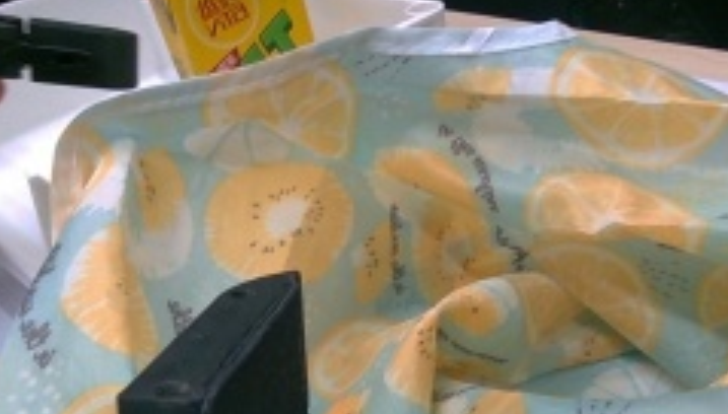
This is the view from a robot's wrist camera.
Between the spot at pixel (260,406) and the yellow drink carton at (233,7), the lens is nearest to the spot at pixel (260,406).
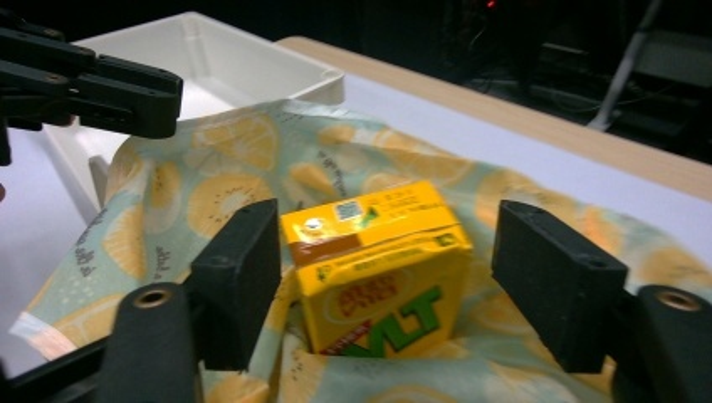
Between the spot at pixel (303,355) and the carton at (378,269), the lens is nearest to the carton at (378,269).
